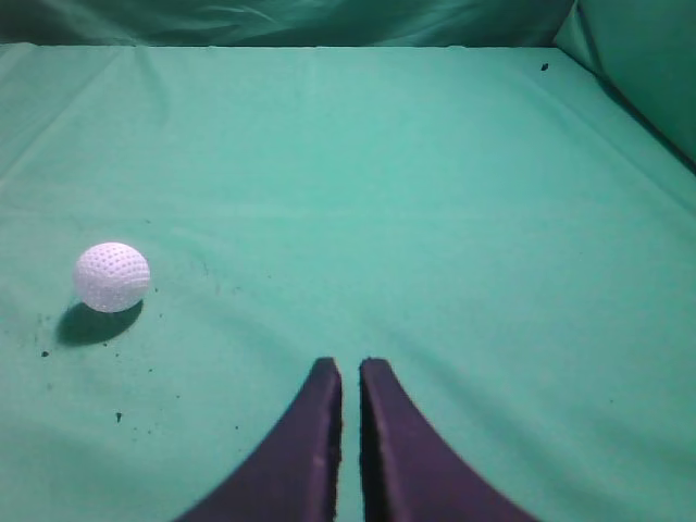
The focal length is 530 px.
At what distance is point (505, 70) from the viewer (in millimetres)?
576

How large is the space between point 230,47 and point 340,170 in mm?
310

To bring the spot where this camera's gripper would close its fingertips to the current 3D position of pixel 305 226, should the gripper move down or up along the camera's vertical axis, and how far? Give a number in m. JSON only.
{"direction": "up", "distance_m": 0.035}

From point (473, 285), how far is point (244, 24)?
494 millimetres

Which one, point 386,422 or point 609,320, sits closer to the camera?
point 386,422

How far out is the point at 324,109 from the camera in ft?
1.643

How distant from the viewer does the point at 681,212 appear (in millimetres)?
376

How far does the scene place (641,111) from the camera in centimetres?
48.5

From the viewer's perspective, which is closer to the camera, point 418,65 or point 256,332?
point 256,332

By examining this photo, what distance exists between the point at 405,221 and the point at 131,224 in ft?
0.609

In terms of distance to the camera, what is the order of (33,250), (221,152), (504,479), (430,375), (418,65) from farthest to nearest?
(418,65) > (221,152) > (33,250) > (430,375) > (504,479)

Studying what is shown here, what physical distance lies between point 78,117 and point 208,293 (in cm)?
28.5

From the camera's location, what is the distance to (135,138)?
1.505 ft

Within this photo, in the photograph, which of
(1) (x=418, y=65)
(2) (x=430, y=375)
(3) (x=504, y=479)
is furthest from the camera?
(1) (x=418, y=65)

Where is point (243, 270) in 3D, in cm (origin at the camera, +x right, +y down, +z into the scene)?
(-6.5, 1.8, 32.5)

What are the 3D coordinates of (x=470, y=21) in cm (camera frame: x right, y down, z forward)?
(14.3, -26.3, 64.1)

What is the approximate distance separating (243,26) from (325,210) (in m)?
0.392

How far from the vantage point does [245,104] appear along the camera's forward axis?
50.8 cm

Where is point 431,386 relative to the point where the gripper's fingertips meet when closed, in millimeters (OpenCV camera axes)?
(40, 45, 139)

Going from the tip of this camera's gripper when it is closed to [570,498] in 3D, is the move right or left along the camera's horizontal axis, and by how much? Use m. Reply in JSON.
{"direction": "right", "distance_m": 0.090}

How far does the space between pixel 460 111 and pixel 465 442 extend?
338mm

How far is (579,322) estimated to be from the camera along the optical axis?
293 millimetres

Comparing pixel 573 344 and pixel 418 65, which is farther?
pixel 418 65

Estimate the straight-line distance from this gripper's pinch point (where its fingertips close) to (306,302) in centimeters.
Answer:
18.4

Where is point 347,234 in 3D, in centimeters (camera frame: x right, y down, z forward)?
(-0.2, -0.5, 35.3)

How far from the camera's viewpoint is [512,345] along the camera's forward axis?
281 mm

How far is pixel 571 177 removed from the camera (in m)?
0.409
